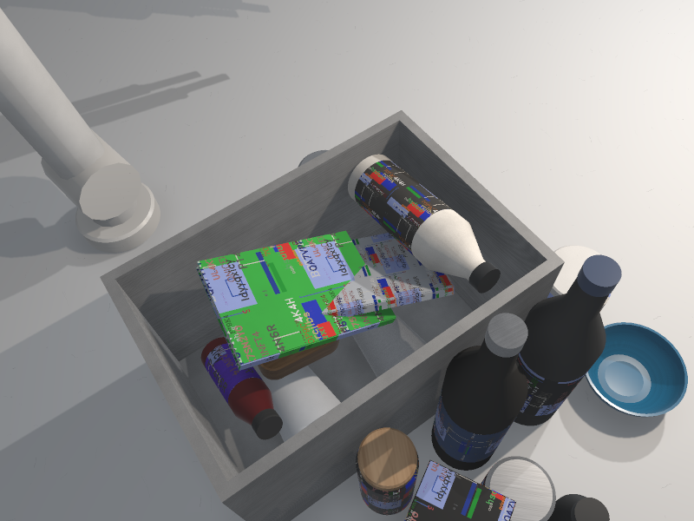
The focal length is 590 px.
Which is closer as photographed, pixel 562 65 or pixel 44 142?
pixel 44 142

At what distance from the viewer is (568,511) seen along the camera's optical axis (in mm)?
548

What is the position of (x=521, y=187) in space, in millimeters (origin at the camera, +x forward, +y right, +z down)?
(901, 266, -111)

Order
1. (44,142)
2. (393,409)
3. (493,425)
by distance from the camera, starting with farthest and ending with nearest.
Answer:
(44,142)
(393,409)
(493,425)

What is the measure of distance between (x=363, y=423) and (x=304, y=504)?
162 millimetres

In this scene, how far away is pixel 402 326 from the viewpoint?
0.71 m

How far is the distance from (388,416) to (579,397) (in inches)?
10.90

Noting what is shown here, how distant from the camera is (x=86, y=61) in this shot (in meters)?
1.11

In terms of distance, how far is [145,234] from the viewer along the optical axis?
0.87 m

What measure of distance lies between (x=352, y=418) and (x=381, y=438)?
0.06 metres

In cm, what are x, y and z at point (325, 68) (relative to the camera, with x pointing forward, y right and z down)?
(106.5, -3.8, -34.5)

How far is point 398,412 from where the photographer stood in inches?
24.05

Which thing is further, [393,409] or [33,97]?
[33,97]

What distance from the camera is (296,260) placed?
0.64 meters

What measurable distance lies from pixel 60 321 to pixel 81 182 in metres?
0.20

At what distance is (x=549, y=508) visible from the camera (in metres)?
0.55

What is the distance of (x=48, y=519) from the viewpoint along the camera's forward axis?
0.69m
